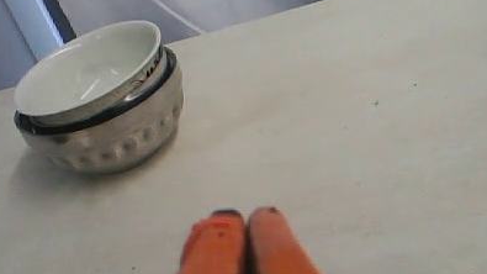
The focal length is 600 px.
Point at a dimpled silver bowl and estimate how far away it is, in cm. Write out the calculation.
Location: (111, 146)
Edges: (43, 153), (183, 94)
Span in pixels = √((183 - 43)² + (153 - 94)²) = 152 px
True span ≈ 11.9 cm
Depth = focal length · true span / span in pixels = 600 · 11.9 / 152 = 47.0 cm
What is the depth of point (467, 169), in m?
0.396
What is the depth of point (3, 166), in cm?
58.0
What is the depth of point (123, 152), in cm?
47.2
